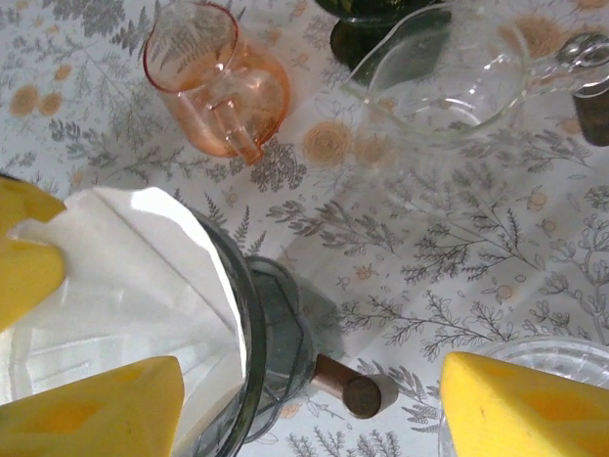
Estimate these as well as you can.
Q1. Out of the surface at (396, 261) and the surface at (23, 87), which is closer in?
A1. surface at (396, 261)

Q2. I want the one farther from the camera, the surface at (54, 397) or the surface at (398, 164).
A2. surface at (398, 164)

Q3. Is the surface at (333, 124) or is the surface at (498, 428) the farther one from the camera?
A3. surface at (333, 124)

Q4. Judge whether the surface at (126, 253) lies more than 23 cm away from the camera. Yes or no?
A4. No.

Q5. Measure the surface at (126, 253) to the surface at (396, 261), straight line. (in centimeters) Leave out the unit.
A5. 19.0

